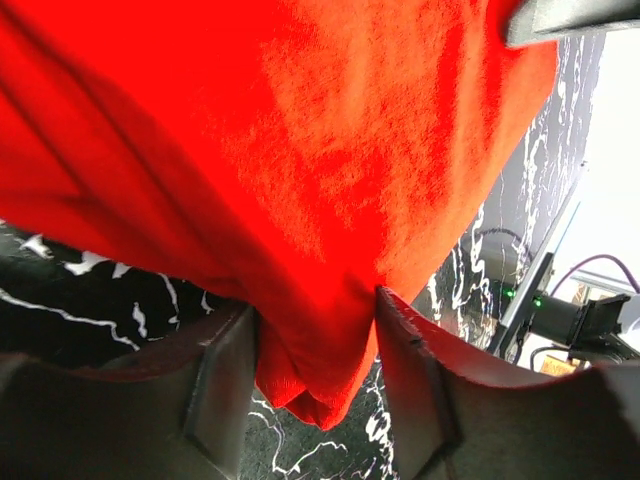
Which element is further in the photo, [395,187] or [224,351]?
[395,187]

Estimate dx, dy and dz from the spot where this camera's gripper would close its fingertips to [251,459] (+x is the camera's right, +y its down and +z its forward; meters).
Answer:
(-0.031, 0.082, 0.032)

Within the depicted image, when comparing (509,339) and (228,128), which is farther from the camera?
(509,339)

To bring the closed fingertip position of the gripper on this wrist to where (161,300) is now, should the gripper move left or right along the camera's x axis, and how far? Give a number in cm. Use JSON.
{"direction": "left", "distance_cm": 4.8}

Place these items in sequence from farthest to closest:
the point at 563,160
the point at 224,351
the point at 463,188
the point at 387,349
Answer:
the point at 563,160
the point at 463,188
the point at 387,349
the point at 224,351

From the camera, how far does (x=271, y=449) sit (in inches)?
7.52

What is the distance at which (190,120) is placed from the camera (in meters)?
0.093

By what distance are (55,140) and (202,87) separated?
0.113ft

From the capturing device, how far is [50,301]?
3.87 inches

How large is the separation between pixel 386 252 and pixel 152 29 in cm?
10.1

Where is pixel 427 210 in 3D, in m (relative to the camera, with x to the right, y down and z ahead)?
(0.044, -0.014, 0.160)

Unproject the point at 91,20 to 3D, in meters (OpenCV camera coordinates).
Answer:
(-0.046, -0.045, 0.077)

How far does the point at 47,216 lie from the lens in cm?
9.0

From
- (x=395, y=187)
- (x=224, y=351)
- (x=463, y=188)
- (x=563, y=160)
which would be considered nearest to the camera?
(x=224, y=351)

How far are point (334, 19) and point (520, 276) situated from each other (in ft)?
1.612

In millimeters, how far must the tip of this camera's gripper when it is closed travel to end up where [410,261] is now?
42

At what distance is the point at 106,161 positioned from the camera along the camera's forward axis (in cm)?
8.9

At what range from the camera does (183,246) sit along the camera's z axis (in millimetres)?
104

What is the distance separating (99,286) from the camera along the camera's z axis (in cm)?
10.7

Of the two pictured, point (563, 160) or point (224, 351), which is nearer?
point (224, 351)

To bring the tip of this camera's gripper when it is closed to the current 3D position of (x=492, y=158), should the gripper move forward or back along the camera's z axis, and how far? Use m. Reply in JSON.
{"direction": "forward", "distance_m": 0.046}

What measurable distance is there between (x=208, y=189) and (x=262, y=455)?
0.146 m

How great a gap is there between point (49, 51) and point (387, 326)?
0.105 m

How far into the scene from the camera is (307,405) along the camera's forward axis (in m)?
0.154

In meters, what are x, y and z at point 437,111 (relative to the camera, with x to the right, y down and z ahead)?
(0.047, -0.054, 0.157)

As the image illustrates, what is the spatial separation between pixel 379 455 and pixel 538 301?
1.296 ft

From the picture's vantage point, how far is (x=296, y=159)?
0.116m
